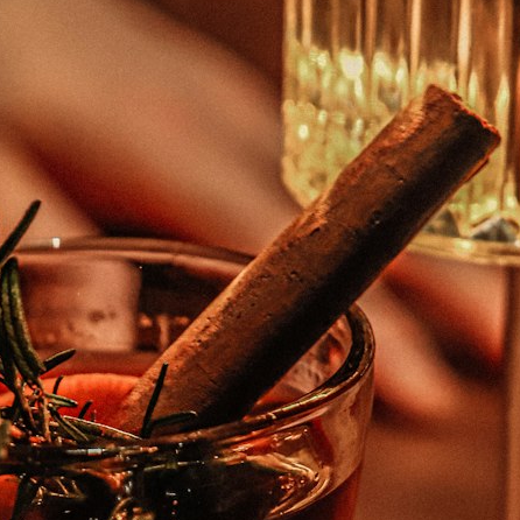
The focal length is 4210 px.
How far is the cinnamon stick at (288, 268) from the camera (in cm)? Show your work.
Edge pixels: (151, 434), (473, 112)
Real size ≈ 6.9 cm
Size in the image = √((473 − 151)² + (434 − 112)²) = 455 px
Depth = focal length × real size / size in the image = 4210 × 6.9 / 455 = 63.8 cm
